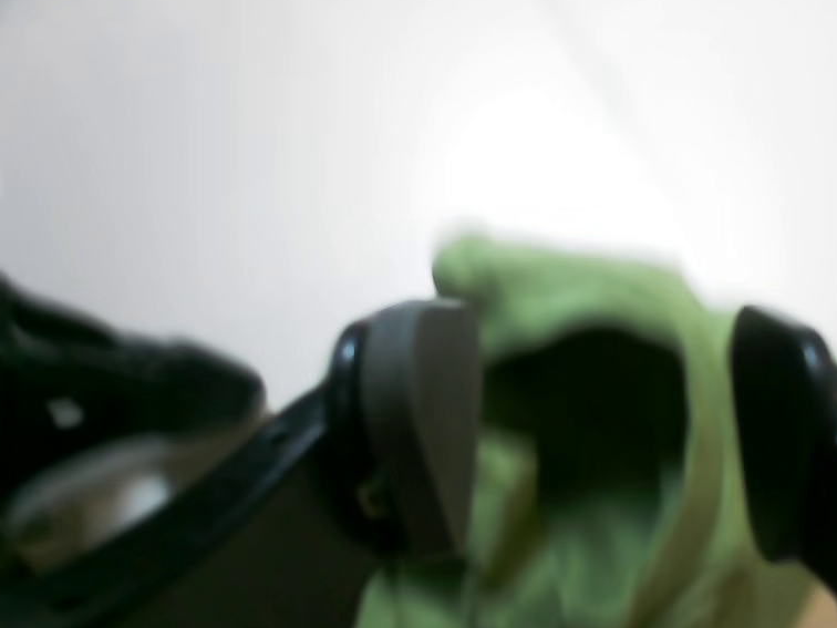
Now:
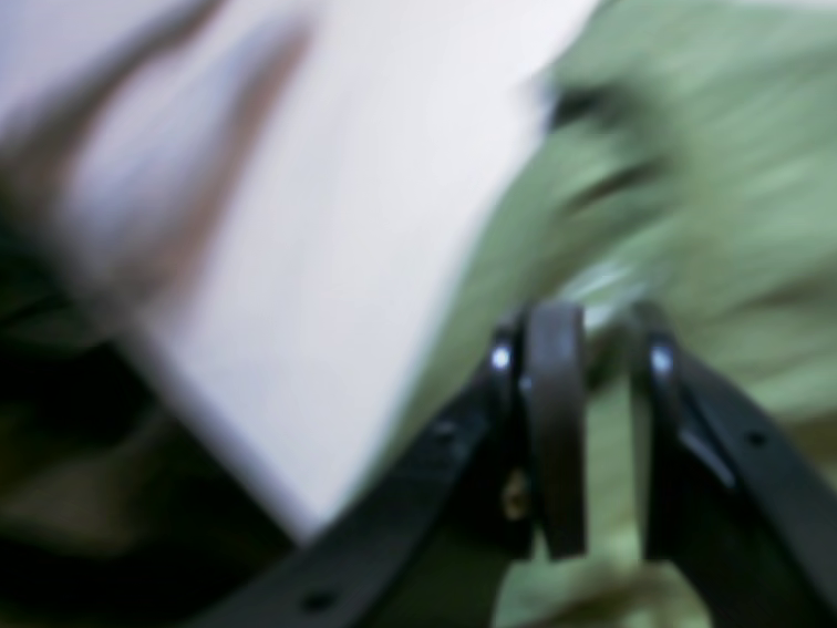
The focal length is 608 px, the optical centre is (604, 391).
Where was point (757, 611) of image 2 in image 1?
on the gripper
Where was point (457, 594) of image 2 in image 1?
on the gripper
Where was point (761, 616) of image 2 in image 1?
on the gripper
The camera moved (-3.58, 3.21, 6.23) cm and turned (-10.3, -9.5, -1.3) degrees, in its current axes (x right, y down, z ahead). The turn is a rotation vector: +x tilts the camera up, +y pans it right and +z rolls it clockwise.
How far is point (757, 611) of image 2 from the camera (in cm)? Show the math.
Match in image 1: it moves with the camera, so can't triangulate
Depth by eye ≈ 7.2 cm
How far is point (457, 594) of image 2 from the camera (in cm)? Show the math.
Match in image 1: it moves with the camera, so can't triangulate
Depth by eye ≈ 7.7 cm
